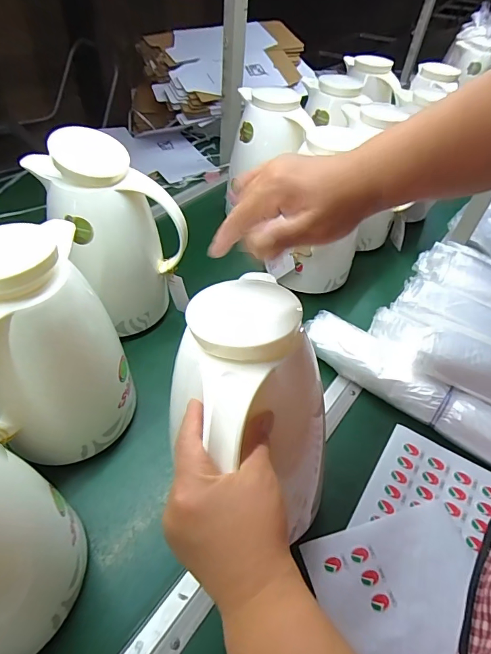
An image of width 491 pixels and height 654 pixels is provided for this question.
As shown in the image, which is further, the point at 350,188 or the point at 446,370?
the point at 446,370

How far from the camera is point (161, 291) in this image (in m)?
0.619

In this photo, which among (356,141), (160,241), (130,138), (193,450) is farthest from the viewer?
(130,138)

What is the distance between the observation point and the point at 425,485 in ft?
1.594

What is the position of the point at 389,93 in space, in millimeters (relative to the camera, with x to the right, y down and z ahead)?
(337, -544, 913)

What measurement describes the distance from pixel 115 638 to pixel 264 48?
1.332 metres

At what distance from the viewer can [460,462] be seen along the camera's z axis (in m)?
0.504

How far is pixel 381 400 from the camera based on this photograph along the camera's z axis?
0.562 meters

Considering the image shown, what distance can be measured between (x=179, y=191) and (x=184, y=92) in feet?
0.850

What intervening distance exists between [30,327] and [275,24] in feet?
4.082

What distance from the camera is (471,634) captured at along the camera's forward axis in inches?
12.10

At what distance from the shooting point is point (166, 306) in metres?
0.631

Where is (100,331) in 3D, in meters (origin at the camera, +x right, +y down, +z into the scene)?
(-0.164, 0.005, 0.442)

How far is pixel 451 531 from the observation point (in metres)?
0.453

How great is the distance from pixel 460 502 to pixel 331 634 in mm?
341

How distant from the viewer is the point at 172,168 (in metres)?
1.039

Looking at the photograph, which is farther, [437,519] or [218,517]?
[437,519]

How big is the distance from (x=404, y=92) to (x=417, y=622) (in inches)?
36.17

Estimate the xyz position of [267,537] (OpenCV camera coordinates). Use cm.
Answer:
(1.3, 12.3, 23.0)

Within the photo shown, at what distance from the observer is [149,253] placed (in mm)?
587

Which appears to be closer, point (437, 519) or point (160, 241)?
point (437, 519)

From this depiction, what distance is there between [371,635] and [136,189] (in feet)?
1.782

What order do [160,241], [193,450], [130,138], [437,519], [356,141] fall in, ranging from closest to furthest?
1. [193,450]
2. [437,519]
3. [160,241]
4. [356,141]
5. [130,138]
